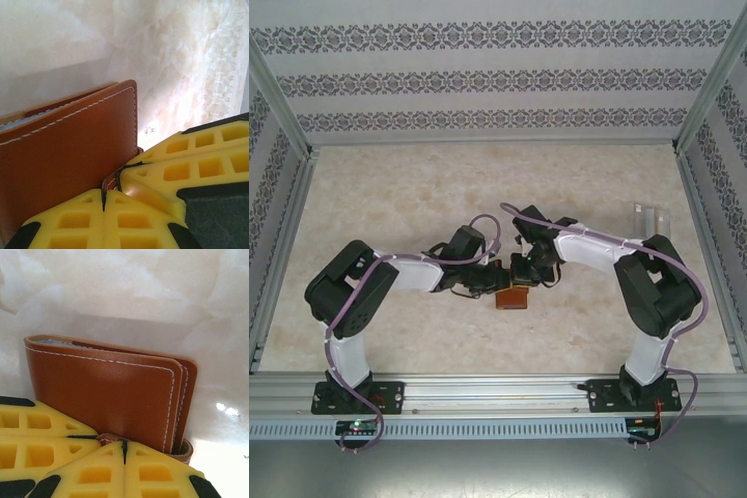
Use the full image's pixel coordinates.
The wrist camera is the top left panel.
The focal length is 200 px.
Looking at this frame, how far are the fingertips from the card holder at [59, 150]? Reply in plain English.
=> Measured from the fingertips, the card holder at [59, 150] is 3.8 cm away.
